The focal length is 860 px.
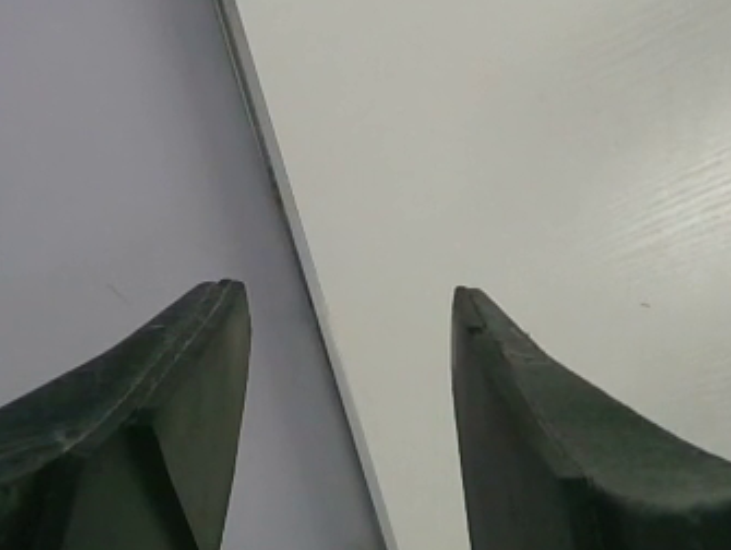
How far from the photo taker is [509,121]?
1.521 ft

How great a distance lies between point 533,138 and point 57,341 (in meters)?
0.270

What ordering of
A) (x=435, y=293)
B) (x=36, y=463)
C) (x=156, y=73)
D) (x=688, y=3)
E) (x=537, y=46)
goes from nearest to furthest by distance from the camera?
(x=36, y=463) < (x=688, y=3) < (x=537, y=46) < (x=435, y=293) < (x=156, y=73)

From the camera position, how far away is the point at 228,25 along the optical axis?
0.643 metres

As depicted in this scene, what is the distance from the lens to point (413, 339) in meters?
0.507

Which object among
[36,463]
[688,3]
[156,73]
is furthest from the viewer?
[156,73]

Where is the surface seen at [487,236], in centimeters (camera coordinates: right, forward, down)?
(6.8, 47.5, -2.2)

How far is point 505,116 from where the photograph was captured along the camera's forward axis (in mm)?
464

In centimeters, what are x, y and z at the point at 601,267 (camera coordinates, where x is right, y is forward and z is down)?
(12.1, 43.8, -0.4)

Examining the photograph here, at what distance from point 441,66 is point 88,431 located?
0.430 m

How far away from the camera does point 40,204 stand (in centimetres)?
45.7

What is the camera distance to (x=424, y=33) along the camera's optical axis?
491 millimetres

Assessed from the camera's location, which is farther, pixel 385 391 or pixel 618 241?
pixel 385 391

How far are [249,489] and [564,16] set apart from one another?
1.058ft

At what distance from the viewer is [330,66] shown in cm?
53.2

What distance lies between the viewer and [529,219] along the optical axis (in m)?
0.460

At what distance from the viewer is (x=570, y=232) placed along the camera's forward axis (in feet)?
1.467

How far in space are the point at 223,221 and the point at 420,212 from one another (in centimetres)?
14.5

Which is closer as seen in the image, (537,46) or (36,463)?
(36,463)

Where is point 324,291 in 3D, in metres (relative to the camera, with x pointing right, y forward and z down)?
(-0.026, 0.543, 0.009)

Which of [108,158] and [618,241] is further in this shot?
[108,158]

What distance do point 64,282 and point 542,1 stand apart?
29.6 cm

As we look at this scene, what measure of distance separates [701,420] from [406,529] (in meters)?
0.188
